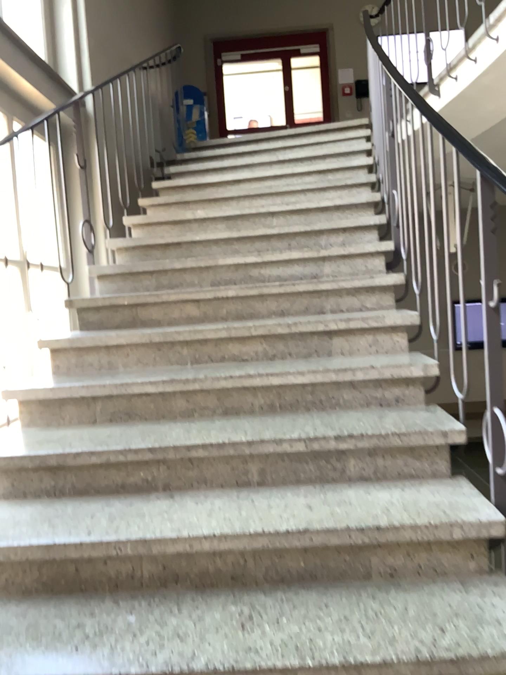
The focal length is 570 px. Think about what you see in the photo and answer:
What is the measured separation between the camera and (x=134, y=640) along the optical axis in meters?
1.28

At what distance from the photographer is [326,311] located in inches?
100

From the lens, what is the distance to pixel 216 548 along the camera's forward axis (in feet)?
4.96

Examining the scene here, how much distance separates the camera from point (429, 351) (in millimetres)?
2268

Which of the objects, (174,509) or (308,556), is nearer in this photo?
(308,556)

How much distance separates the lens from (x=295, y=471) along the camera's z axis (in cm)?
176

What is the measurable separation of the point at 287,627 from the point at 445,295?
3.68 feet

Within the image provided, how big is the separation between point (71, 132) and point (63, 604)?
8.50 ft

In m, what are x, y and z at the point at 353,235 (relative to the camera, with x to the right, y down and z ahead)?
(0.56, -0.53, 3.15)

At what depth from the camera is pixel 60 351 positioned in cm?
244

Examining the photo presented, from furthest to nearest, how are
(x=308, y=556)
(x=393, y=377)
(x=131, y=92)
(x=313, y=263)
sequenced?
(x=131, y=92), (x=313, y=263), (x=393, y=377), (x=308, y=556)

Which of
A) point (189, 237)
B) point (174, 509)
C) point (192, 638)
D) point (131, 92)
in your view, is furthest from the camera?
point (131, 92)

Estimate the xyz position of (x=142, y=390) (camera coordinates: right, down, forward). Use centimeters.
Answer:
(-41, 22, 212)

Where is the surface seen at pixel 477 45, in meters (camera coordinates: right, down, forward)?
(1.30, -1.65, 3.29)

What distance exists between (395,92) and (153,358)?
1.68 m

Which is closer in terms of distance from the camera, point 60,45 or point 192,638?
point 192,638

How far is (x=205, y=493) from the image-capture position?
1.77 meters

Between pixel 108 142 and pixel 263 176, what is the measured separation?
1070mm

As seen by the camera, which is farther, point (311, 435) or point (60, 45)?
point (60, 45)

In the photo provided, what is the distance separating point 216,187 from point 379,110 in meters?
1.41

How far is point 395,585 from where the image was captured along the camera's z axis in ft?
4.63

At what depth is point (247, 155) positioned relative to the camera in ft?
14.6

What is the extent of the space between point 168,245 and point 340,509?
204 centimetres
